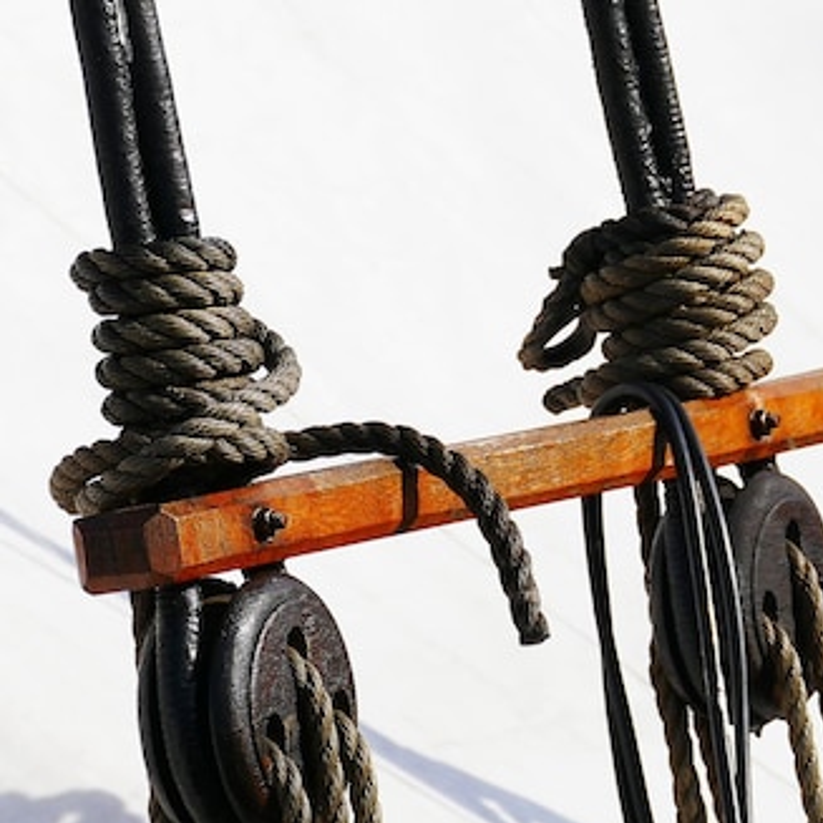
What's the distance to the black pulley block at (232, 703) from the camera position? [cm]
~242 cm
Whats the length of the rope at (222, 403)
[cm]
~35 cm
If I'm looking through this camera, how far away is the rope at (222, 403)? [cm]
~245 cm
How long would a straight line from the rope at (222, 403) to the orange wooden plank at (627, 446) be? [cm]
~29 cm
